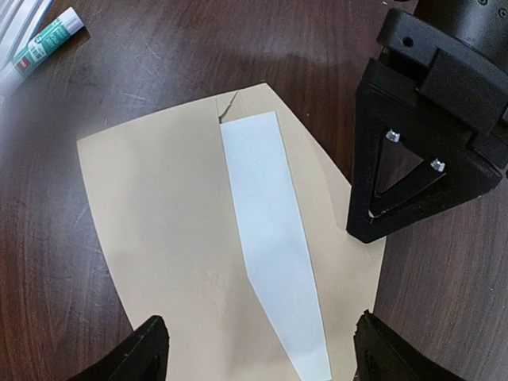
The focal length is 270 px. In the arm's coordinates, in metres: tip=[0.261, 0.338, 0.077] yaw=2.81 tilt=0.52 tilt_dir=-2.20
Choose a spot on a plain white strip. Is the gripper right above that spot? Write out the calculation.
Plain white strip: pixel (270, 238)
Going straight down, the gripper lands at: (244, 288)
Offset right in the picture ≈ 0.016 m
Offset up in the picture ≈ 0.031 m
Picture right, in the arm's axes = (cos(yaw), sin(yaw)) = (cos(2.81), sin(2.81)) = (-0.946, 0.326)
Picture up, in the arm's axes = (-sin(yaw), cos(yaw)) = (-0.326, -0.946)
Move = offset right × picture right + offset up × picture up = 0.016 × (-0.946, 0.326) + 0.031 × (-0.326, -0.946) = (-0.025, -0.024) m
Goal = tip + move = (0.261, 0.338) + (-0.025, -0.024) = (0.236, 0.314) m
Length of the move = √((-0.025)² + (-0.024)²) = 0.035 m
Lined up (within 0.02 m)? 0.035 ≥ 0.02, so no
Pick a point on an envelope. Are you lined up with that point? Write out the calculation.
Envelope: pixel (159, 231)
Going straight down, the gripper lands at: (244, 288)
Offset right in the picture ≈ -0.051 m
Offset up in the picture ≈ 0.037 m
Picture right, in the arm's axes = (cos(yaw), sin(yaw)) = (cos(2.81), sin(2.81)) = (-0.946, 0.326)
Picture up, in the arm's axes = (-sin(yaw), cos(yaw)) = (-0.326, -0.946)
Move = offset right × picture right + offset up × picture up = -0.051 × (-0.946, 0.326) + 0.037 × (-0.326, -0.946) = (0.036, -0.052) m
Goal = tip + move = (0.261, 0.338) + (0.036, -0.052) = (0.297, 0.286) m
Length of the move = √(0.036² + (-0.052)²) = 0.063 m
Lined up (within 0.02 m)? 0.063 ≥ 0.02, so no
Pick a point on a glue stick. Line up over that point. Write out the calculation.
Glue stick: pixel (44, 40)
Going straight down, the gripper lands at: (244, 288)
Offset right in the picture ≈ -0.148 m
Offset up in the picture ≈ 0.169 m
Picture right, in the arm's axes = (cos(yaw), sin(yaw)) = (cos(2.81), sin(2.81)) = (-0.946, 0.326)
Picture up, in the arm's axes = (-sin(yaw), cos(yaw)) = (-0.326, -0.946)
Move = offset right × picture right + offset up × picture up = -0.148 × (-0.946, 0.326) + 0.169 × (-0.326, -0.946) = (0.085, -0.208) m
Goal = tip + move = (0.261, 0.338) + (0.085, -0.208) = (0.346, 0.130) m
Length of the move = √(0.085² + (-0.208)²) = 0.225 m
Lined up before the move (within 0.02 m)? 0.225 ≥ 0.02, so no
